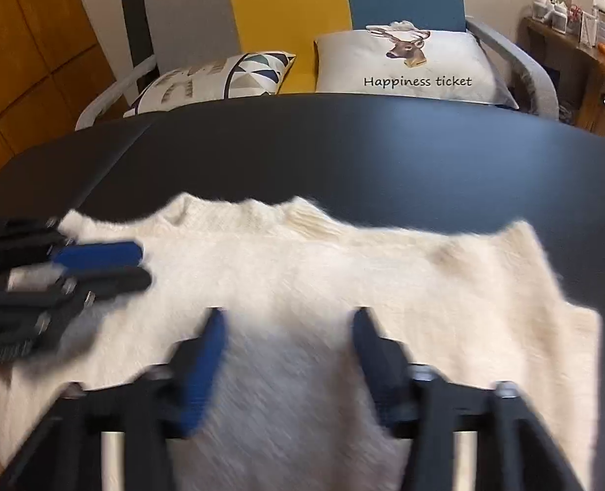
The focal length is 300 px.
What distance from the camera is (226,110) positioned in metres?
0.403

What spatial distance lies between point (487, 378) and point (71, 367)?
0.799 feet

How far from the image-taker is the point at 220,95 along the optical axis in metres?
0.736

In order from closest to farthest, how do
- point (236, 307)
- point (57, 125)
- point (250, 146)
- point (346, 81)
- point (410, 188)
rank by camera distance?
1. point (236, 307)
2. point (410, 188)
3. point (250, 146)
4. point (346, 81)
5. point (57, 125)

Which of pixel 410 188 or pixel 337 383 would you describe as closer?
pixel 337 383

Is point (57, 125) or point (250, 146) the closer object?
point (250, 146)

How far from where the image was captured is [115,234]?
223 millimetres

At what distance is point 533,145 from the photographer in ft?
0.870

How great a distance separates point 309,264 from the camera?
183mm

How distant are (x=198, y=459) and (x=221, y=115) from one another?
0.413m

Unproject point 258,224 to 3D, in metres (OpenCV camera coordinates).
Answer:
(-0.031, -0.015, 0.217)

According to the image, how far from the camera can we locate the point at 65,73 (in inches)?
36.84

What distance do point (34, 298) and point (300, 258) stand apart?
15.2 centimetres

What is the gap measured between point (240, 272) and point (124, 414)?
0.126 metres

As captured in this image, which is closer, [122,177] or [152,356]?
[152,356]

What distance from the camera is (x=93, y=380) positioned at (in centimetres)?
13.8

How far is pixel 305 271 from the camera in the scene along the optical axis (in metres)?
0.178

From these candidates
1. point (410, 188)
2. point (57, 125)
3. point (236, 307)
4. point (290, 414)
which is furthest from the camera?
point (57, 125)

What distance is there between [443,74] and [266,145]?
0.608 meters

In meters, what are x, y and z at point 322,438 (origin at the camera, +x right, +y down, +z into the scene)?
(0.010, 0.088, 0.117)

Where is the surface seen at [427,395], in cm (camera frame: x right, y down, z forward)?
(3.4, 4.1, 7.1)

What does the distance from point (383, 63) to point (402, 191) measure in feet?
2.017

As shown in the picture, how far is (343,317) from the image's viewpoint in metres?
0.152
